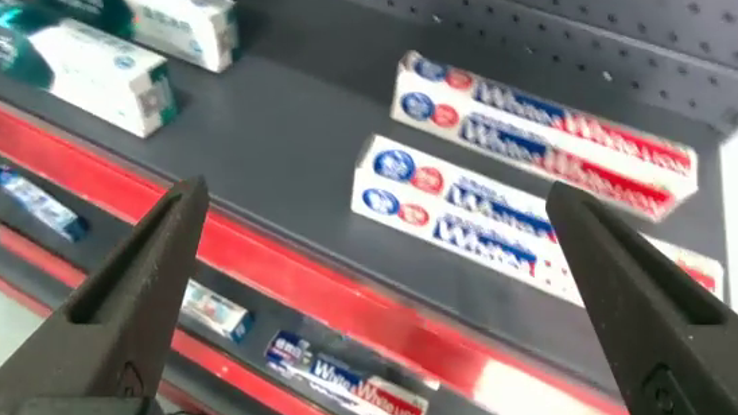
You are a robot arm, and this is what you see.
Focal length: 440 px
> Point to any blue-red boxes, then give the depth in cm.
(486, 220), 26.0 cm
